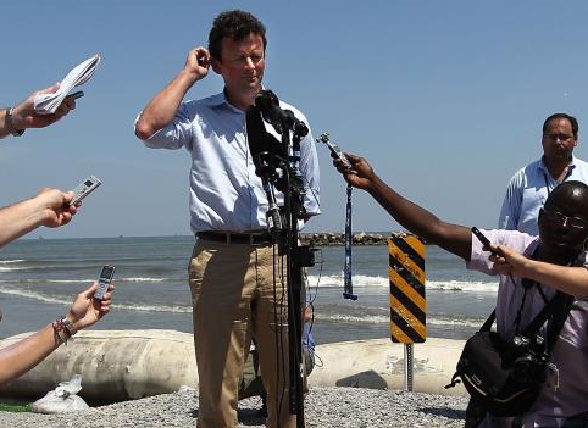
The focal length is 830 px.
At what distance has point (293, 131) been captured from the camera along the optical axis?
12.5 feet

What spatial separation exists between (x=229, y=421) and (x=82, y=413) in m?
3.36

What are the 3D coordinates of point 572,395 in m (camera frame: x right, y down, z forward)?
(1.44, 0.94, 4.26)

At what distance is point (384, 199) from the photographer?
4085 millimetres

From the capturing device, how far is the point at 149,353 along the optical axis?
28.5 feet

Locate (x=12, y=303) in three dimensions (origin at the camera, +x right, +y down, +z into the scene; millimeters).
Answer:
(-8423, 2660, 24396)

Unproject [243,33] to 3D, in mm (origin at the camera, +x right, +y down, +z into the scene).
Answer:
(-269, -945, 4460)

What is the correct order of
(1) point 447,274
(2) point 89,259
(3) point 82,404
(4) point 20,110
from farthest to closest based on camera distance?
(2) point 89,259 > (1) point 447,274 > (3) point 82,404 > (4) point 20,110

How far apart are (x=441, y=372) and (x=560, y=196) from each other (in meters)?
4.12

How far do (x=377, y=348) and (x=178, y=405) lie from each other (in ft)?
8.27

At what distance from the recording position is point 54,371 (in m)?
8.98

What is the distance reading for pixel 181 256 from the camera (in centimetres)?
5266

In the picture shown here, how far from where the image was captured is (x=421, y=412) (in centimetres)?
672

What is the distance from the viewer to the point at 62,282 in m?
34.8

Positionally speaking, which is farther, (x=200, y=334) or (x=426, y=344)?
(x=426, y=344)

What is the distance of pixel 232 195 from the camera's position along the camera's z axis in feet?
14.4

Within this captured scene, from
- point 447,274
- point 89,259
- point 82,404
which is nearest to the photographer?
point 82,404

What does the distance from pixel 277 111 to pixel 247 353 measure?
57.1 inches

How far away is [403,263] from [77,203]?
5079 millimetres

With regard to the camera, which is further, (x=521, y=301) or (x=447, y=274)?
(x=447, y=274)

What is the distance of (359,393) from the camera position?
24.8 ft

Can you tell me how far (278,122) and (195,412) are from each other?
12.5 ft

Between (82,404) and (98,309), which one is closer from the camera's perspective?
(98,309)
